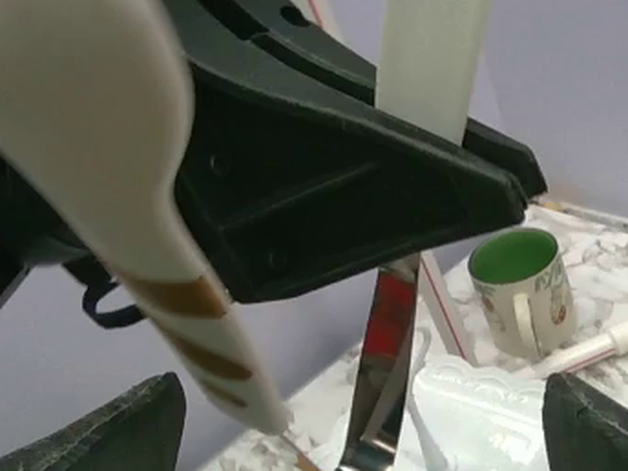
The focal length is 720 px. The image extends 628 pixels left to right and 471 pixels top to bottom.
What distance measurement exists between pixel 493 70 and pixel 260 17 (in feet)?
2.837

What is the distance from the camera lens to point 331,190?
182 mm

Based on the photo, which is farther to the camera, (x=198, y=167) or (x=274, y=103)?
(x=198, y=167)

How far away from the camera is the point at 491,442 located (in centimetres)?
40.0

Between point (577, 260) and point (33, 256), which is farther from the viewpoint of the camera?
point (577, 260)

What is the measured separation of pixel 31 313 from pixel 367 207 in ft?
2.229

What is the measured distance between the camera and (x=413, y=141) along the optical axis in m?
0.164

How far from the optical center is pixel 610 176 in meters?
0.918

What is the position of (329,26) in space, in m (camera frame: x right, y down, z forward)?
(0.013, -0.152, 0.538)

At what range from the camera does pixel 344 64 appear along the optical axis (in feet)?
0.612

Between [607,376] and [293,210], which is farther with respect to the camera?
[607,376]

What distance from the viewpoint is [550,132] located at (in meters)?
0.971

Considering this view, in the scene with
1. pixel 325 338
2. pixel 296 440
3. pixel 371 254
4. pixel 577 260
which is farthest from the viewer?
pixel 325 338

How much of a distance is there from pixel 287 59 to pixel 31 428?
2.416 feet

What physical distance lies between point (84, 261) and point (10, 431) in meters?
0.597

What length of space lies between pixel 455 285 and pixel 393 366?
76.2cm

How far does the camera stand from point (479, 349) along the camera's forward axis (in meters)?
0.840

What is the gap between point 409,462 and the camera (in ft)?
1.355

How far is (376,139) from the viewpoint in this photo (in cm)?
16.7

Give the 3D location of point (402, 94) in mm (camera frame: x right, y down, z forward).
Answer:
(21, -32, 167)

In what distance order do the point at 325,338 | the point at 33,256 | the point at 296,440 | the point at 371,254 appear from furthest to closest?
1. the point at 325,338
2. the point at 296,440
3. the point at 33,256
4. the point at 371,254

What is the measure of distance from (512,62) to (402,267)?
32.68 inches

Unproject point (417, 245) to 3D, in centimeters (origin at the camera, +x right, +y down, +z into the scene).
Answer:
(2.6, 0.3, 17.7)
